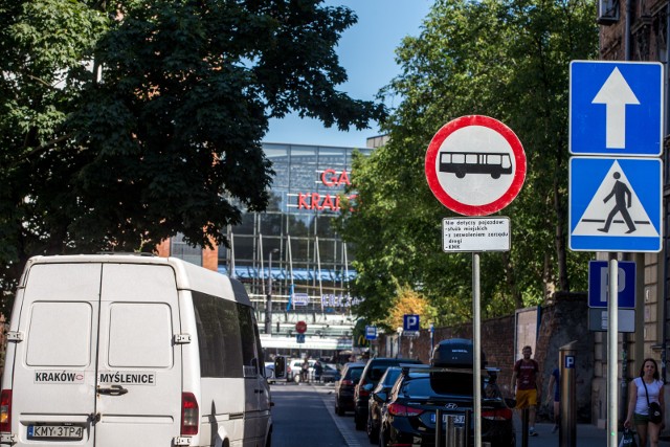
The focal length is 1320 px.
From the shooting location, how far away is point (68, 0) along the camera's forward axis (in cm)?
2423

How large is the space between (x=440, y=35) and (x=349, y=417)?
54.4ft

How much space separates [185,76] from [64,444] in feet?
46.4

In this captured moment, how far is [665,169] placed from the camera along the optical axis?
25.4 m

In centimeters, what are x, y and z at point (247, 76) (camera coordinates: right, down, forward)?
(-164, -275, 2477)

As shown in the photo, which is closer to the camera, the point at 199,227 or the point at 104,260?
the point at 104,260

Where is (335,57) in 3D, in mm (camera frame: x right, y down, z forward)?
(11, -3636, 28812)

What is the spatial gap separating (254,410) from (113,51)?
11031mm

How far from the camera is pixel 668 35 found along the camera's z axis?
25.3 m

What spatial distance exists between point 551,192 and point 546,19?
8.11 m

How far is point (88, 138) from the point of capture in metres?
24.3

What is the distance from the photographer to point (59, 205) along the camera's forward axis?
26.1 meters

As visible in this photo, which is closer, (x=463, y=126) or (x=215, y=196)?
(x=463, y=126)

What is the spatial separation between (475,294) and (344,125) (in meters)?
20.1

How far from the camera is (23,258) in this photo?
26.7m

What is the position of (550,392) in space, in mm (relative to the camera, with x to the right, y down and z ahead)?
(5038, 3947, 30891)

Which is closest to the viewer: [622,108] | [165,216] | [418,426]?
[622,108]

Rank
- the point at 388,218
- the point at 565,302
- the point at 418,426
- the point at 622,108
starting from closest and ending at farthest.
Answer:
the point at 622,108, the point at 418,426, the point at 565,302, the point at 388,218

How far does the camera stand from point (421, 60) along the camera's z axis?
4644cm

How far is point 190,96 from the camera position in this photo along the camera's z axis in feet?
80.9

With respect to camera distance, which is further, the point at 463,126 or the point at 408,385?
the point at 408,385

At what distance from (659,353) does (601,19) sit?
915cm

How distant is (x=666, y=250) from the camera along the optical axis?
81.2 feet
